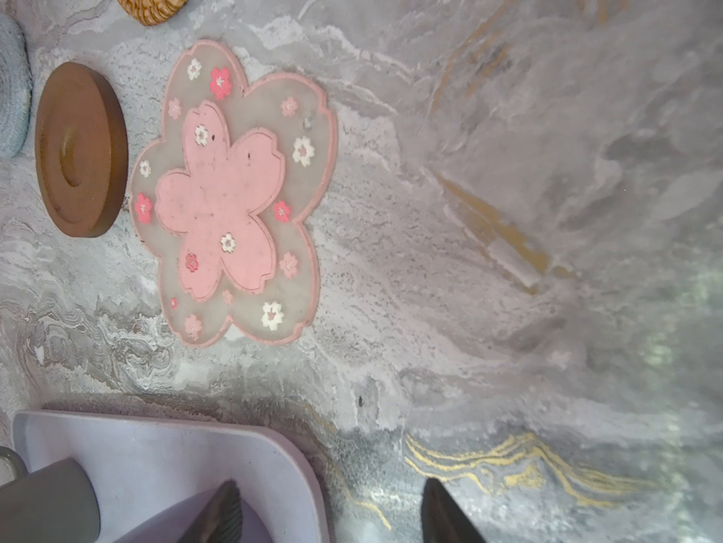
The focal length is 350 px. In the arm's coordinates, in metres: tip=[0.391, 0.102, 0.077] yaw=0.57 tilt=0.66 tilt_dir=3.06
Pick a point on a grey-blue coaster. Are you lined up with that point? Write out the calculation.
Grey-blue coaster: pixel (4, 84)
Where the gripper would land if lowered straight down: (402, 416)
Error right in the image ~ -0.351 m
Error up in the image ~ 0.206 m
Image right, in the arm's axes = (cos(yaw), sin(yaw)) = (cos(0.57), sin(0.57)) = (0.842, 0.540)
Image up, in the arm's axes = (-sin(yaw), cos(yaw)) = (-0.540, 0.842)
Move = error right * image right + error up * image up = -0.351 * (0.842, 0.540) + 0.206 * (-0.540, 0.842) = (-0.407, -0.016) m
New position = tip + move = (0.391, 0.102) + (-0.407, -0.016) = (-0.016, 0.086) m
Distance to move = sqrt((-0.407)**2 + (-0.016)**2) = 0.407 m
Lined up (within 0.02 m)? 0.407 >= 0.02, so no
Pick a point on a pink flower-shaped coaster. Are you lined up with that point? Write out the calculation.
Pink flower-shaped coaster: pixel (227, 185)
Where the gripper would land if lowered straight down: (402, 416)
Error right in the image ~ -0.094 m
Error up in the image ~ 0.100 m
Image right, in the arm's axes = (cos(yaw), sin(yaw)) = (cos(0.57), sin(0.57)) = (0.842, 0.540)
Image up, in the arm's axes = (-sin(yaw), cos(yaw)) = (-0.540, 0.842)
Move = error right * image right + error up * image up = -0.094 * (0.842, 0.540) + 0.100 * (-0.540, 0.842) = (-0.133, 0.033) m
New position = tip + move = (0.391, 0.102) + (-0.133, 0.033) = (0.258, 0.135) m
Distance to move = sqrt((-0.133)**2 + 0.033**2) = 0.137 m
Lined up (within 0.02 m)? 0.137 >= 0.02, so no
